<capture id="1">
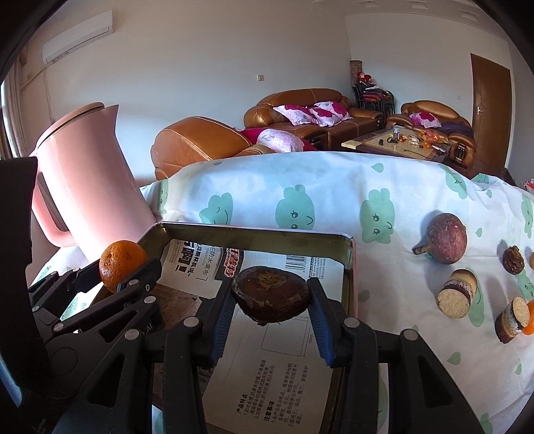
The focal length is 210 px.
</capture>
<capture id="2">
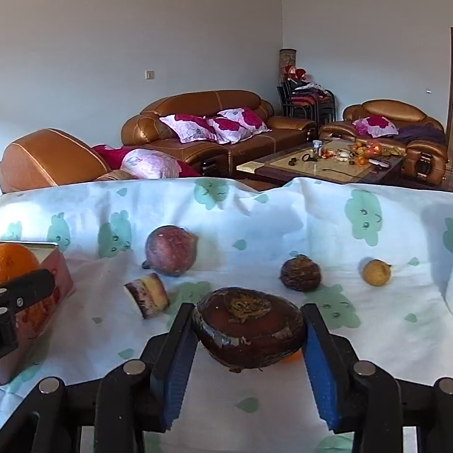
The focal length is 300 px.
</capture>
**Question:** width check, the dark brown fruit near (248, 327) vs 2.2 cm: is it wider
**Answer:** yes

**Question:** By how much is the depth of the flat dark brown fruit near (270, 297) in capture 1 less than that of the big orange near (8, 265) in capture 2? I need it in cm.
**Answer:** 4 cm

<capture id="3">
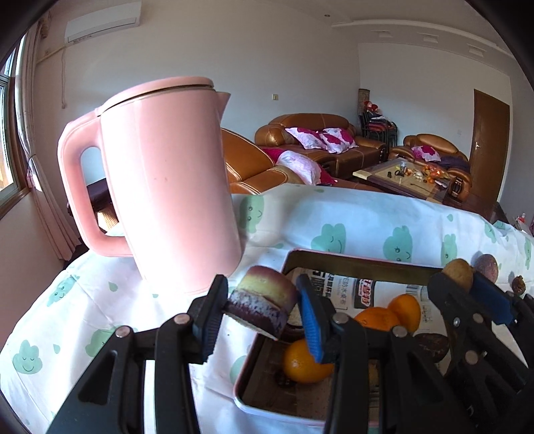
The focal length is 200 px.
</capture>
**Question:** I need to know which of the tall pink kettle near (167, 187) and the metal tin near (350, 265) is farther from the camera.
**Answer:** the metal tin

